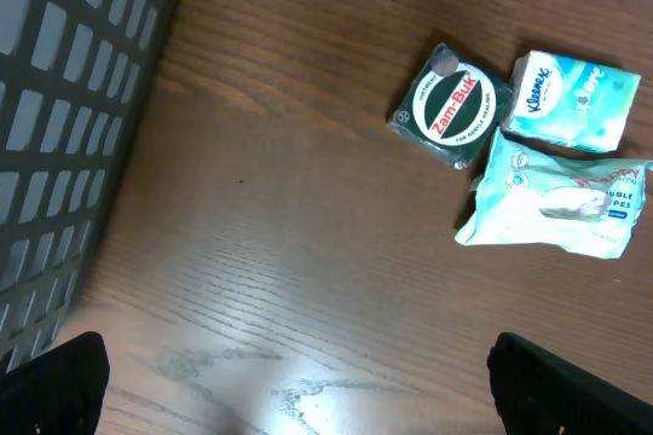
How far does the camera sit from the grey lattice basket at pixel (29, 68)? No need to be exact. 6 inches
Exercise: find the lateral displacement from the fingertips to the wipes pack at pixel (559, 201). No need to be exact. right by 7 inches
how do i move the hand so it points straight at the grey lattice basket, left/right and up/down
No need to be exact. left by 4 inches, up by 2 inches
Along the approach direction, how far must the gripper still advance to reach the wipes pack at pixel (559, 201)? No need to be exact. 7 inches
